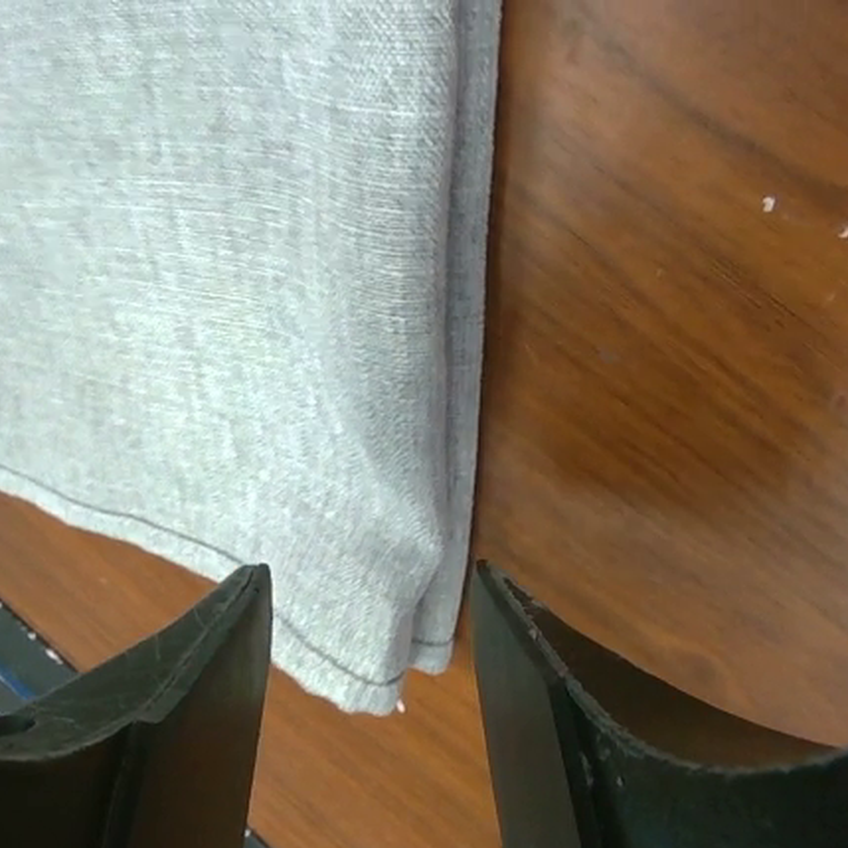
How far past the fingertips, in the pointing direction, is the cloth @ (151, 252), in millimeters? Approx. 86 millimetres
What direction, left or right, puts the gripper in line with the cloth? Left
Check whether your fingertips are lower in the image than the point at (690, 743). No
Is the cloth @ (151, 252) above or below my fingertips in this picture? Above
